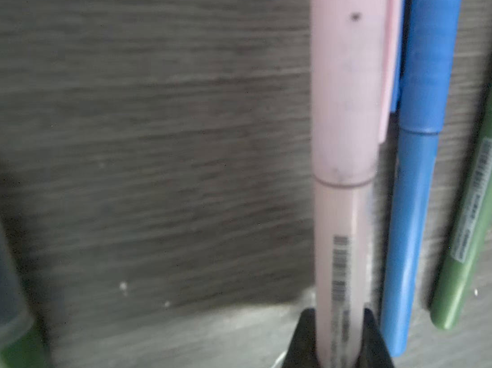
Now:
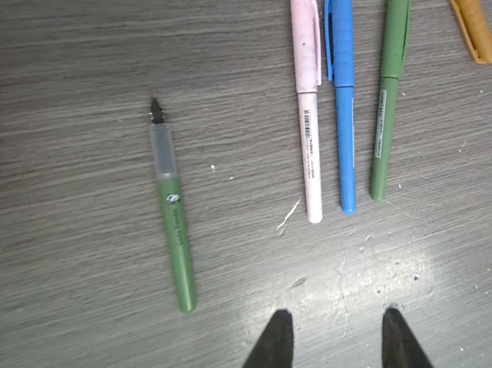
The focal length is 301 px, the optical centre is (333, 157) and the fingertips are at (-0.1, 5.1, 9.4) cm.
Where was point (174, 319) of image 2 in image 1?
out of view
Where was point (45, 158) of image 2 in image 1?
out of view
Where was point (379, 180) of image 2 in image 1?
[452, 298]
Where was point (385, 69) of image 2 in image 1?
out of view
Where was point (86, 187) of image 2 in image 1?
out of view
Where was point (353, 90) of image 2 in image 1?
[437, 139]
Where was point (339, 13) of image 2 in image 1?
out of view
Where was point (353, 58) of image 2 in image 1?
[448, 71]
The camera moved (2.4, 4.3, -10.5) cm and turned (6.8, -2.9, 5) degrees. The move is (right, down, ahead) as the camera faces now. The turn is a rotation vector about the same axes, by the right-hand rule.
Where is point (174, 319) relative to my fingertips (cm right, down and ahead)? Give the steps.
In image 1: out of view, so can't triangulate
Estimated depth: about 19.3 cm
Right of the camera: about -10.3 cm
Down from the camera: about 9.8 cm
From the fingertips = (right, down, depth) - fingertips = (-10.3, 9.8, 19.3) - (-0.1, 5.1, 9.4) = (-10.2, 4.7, 9.9) cm
Would closing now pinch that exact spot? no
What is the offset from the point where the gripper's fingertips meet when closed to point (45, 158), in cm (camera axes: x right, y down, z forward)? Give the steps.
In image 1: out of view, so can't triangulate
Estimated depth: about 16.4 cm
Right of the camera = (x - centre x) * depth / focal length = (45 - 333) * 16.4 / 301 = -15.7 cm
Down from the camera = (y - centre y) * depth / focal length = (158 - 157) * 16.4 / 301 = 0.1 cm
From the fingertips = (right, down, depth) - fingertips = (-15.7, 0.1, 16.4) - (-0.1, 5.1, 9.4) = (-15.6, -5.0, 7.0) cm
Would closing now pinch that exact spot? no
